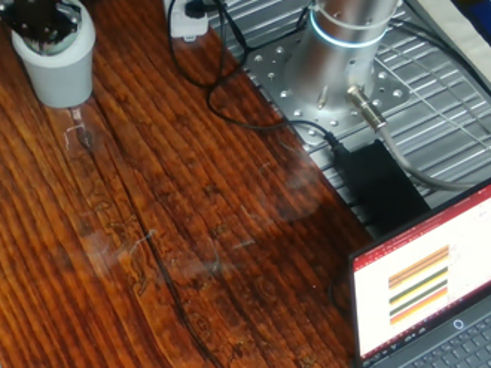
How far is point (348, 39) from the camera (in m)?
1.069
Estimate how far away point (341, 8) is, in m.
1.023
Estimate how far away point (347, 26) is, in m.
1.046
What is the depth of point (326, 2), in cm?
103.9
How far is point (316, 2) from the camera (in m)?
1.073
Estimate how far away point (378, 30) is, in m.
1.068
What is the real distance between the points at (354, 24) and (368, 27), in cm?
2.3
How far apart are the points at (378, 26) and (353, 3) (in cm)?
7.4
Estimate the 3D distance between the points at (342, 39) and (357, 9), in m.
0.068
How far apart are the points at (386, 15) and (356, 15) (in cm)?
5.3
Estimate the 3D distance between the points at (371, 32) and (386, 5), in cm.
5.5
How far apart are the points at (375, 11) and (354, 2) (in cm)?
3.8
